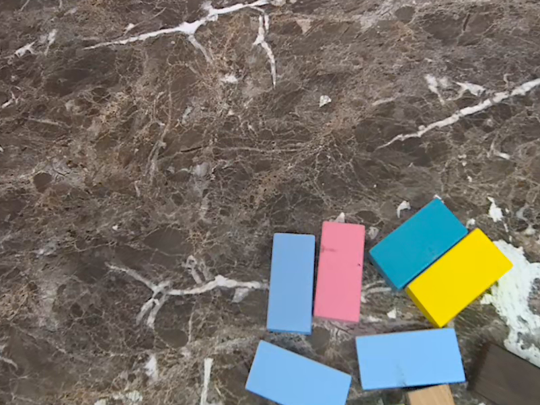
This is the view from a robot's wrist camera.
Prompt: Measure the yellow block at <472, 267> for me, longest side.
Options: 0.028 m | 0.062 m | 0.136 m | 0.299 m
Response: 0.062 m

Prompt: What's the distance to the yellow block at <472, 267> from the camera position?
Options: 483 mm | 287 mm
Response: 287 mm

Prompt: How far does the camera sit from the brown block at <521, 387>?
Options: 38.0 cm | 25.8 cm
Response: 25.8 cm

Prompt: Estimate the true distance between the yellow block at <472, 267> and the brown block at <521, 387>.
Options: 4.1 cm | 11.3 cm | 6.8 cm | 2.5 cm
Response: 6.8 cm

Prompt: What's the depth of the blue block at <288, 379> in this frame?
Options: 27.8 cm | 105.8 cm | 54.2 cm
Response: 27.8 cm

